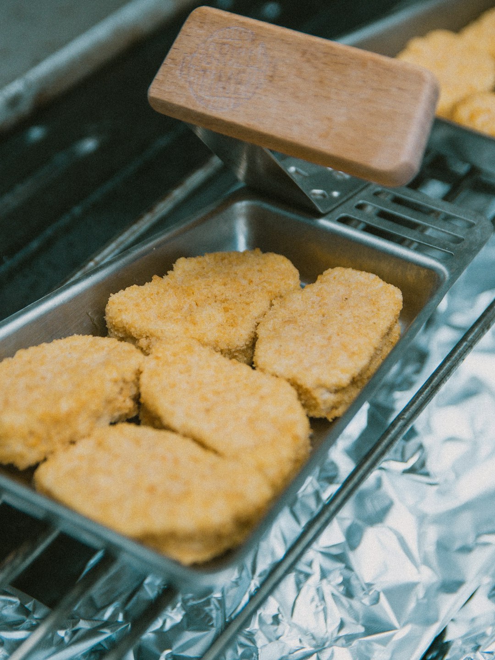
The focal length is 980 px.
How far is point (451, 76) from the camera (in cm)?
49.4
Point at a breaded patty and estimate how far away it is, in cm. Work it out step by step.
Location: (157, 490)
Edges: (44, 463), (260, 514)
Size in pixels = √((260 − 44)² + (514 − 463)²) = 222 px
Actual size ≈ 6.3 cm
Depth = focal length × actual size ÷ size in pixels = 980 × 6.3 ÷ 222 = 27.8 cm
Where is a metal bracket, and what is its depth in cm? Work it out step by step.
Location: (283, 173)
Edges: (189, 125), (347, 198)
Size in pixels = √((347 − 189)² + (198 − 125)²) = 174 px
Actual size ≈ 6.6 cm
Depth = focal length × actual size ÷ size in pixels = 980 × 6.6 ÷ 174 = 37.2 cm
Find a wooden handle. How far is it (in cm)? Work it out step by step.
Location: (299, 96)
Edges: (166, 58), (427, 131)
Size in pixels = √((427 − 166)² + (131 − 58)²) = 271 px
Actual size ≈ 8.7 cm
Depth = focal length × actual size ÷ size in pixels = 980 × 8.7 ÷ 271 = 31.5 cm
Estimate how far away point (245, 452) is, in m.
0.29
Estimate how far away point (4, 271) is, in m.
0.41
